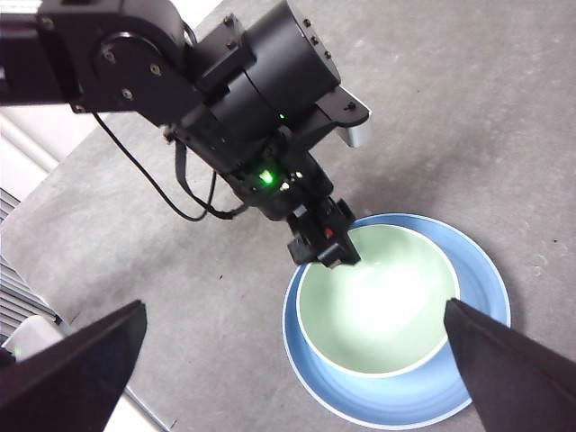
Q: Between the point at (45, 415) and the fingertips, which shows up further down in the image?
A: the point at (45, 415)
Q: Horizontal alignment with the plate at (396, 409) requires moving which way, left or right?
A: right
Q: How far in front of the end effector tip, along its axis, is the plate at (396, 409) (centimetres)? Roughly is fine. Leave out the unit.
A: 15
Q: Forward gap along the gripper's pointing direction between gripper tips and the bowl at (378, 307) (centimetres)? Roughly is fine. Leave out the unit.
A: 23
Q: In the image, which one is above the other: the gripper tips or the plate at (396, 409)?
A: the gripper tips
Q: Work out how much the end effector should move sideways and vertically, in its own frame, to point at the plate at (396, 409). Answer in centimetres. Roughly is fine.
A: 8 right, 19 down
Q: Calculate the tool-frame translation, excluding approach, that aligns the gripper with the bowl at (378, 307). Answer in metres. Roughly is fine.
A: 0.08 right, 0.15 down
